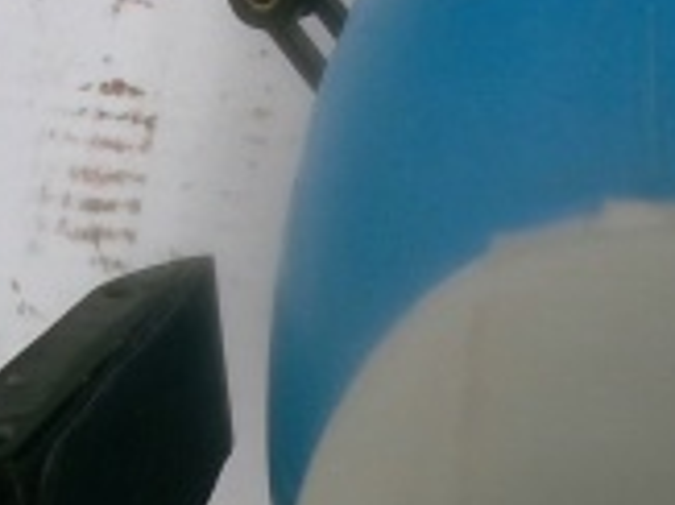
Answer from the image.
Where along the depth axis is the spot at pixel (109, 453), counting from the camera (inches)? Format: JSON
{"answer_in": 3.9}
Where along the depth axis is the white cap at (668, 494), counting from the camera (inches)? Format: JSON
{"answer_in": 1.3}
Where along the depth axis is the spot at pixel (656, 188), counting from the camera (inches)? Format: JSON
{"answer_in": 1.6}
Where along the depth axis is the spot at pixel (175, 403), counting from the camera (inches)? Format: JSON
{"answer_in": 4.6}
Where along the depth axis is the spot at pixel (267, 238), counting from the camera (inches)? Format: JSON
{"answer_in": 13.8}
Where along the depth axis is the spot at pixel (105, 26), counting from the camera (inches)? Format: JSON
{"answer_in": 14.1}
Distance of the spot at pixel (312, 18) from the lens (inches)? Format: JSON
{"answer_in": 5.1}
Give the depth of the spot at pixel (275, 225) relative to the camera. Give it in inches. Format: JSON
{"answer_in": 13.8}
